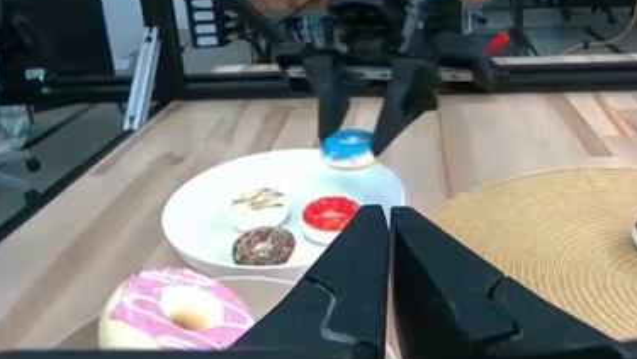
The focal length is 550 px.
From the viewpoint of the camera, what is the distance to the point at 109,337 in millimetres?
273

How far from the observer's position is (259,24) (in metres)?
0.769

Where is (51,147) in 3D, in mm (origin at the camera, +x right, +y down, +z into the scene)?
(-1335, -165, 2824)

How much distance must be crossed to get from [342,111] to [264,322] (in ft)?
1.336

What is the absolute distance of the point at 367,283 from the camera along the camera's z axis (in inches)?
2.87

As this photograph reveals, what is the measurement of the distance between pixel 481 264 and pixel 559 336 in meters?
0.020

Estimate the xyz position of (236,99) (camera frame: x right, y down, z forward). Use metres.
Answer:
(-0.117, -0.116, 0.798)

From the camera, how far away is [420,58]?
429 mm

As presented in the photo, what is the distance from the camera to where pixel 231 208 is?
457 millimetres

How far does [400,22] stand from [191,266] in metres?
0.251

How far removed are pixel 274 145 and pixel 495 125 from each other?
0.255 meters

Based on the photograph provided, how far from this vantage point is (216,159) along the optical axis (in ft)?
1.972

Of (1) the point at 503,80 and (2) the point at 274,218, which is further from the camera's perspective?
(1) the point at 503,80

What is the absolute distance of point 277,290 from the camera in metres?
0.346

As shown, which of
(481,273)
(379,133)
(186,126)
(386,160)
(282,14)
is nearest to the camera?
(481,273)

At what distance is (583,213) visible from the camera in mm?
436

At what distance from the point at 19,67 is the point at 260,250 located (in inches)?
24.94

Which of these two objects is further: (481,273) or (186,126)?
(186,126)

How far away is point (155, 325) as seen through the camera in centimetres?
28.1

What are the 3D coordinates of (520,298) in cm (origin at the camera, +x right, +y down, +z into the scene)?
(2.5, 1.5, 6.8)

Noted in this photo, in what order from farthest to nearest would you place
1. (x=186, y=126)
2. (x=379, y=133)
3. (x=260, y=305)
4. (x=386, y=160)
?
(x=186, y=126)
(x=386, y=160)
(x=379, y=133)
(x=260, y=305)

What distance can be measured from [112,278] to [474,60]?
319 mm
